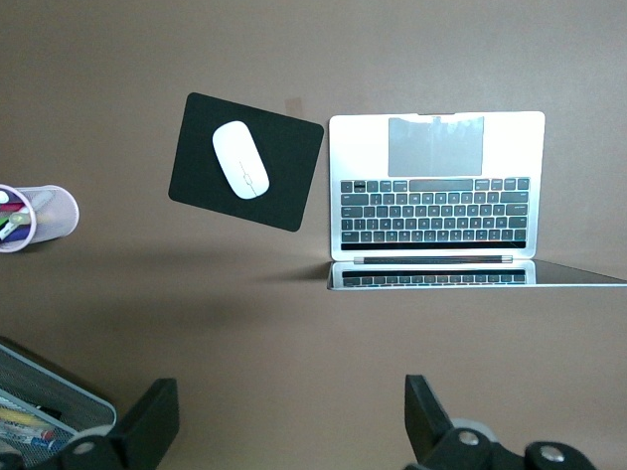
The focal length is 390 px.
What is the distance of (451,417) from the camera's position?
1.999 ft

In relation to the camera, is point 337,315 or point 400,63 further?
point 337,315

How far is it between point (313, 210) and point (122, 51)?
35.8cm

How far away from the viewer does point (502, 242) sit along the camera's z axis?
0.56 meters

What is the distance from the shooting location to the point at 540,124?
0.54 m

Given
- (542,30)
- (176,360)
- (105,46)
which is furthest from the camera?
(176,360)

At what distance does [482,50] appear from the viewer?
1.740 ft

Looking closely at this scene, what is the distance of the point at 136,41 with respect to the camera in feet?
1.82

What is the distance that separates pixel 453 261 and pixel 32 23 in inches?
27.65

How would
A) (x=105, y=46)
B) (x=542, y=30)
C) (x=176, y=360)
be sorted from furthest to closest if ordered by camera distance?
1. (x=176, y=360)
2. (x=105, y=46)
3. (x=542, y=30)

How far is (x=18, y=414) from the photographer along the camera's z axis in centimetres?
58.6

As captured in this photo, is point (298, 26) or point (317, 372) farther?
point (317, 372)

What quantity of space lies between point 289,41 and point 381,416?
23.22 inches

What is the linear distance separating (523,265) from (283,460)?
492mm

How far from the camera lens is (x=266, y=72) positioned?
0.55m

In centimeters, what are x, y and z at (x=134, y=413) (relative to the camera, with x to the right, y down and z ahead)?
(-5.7, 5.7, 12.1)

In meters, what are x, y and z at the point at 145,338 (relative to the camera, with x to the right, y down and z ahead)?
(-0.271, 0.167, 0.619)

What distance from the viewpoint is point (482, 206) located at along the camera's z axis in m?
0.56

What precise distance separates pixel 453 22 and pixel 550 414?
61.4 cm

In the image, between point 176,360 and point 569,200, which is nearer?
point 569,200

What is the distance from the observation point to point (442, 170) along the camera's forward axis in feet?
1.81

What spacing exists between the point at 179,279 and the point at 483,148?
0.49m

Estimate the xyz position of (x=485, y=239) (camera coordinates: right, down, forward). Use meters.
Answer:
(0.254, 0.007, 0.563)
